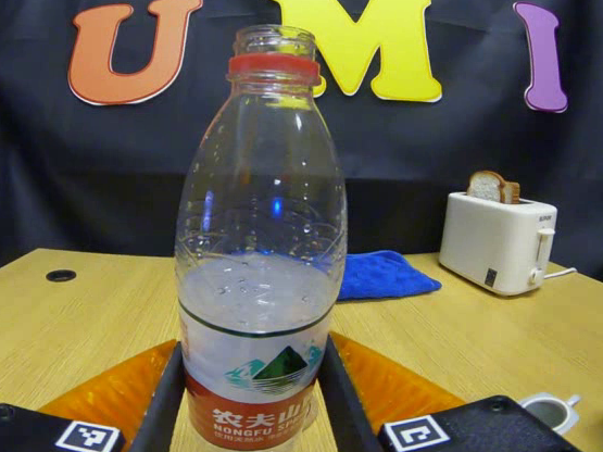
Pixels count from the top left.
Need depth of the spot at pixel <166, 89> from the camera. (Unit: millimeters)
536 mm
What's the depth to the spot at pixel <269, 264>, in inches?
3.8 in
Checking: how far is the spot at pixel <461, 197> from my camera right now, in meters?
0.537 m
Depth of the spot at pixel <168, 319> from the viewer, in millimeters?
372 mm
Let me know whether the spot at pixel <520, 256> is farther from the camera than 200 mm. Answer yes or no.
Yes
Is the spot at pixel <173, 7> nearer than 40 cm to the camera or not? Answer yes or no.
No
